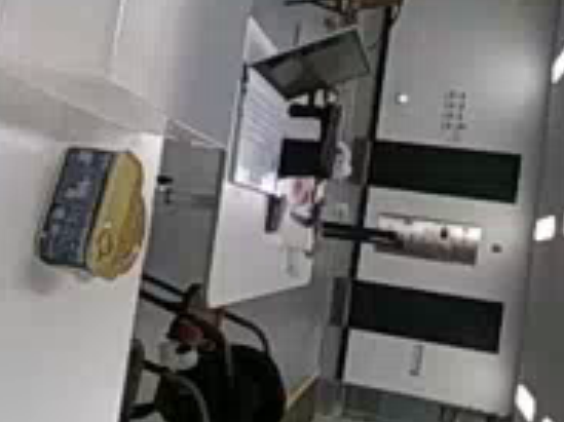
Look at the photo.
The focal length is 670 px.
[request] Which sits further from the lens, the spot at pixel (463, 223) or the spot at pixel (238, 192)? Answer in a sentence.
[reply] The spot at pixel (463, 223) is more distant.
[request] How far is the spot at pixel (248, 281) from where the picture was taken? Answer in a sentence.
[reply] I'd say 1.59 meters.
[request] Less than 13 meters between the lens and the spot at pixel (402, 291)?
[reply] yes
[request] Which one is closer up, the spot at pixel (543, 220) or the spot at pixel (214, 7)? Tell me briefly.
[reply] Going with the spot at pixel (214, 7).
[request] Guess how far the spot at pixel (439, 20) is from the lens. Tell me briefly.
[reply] 7.92 meters.
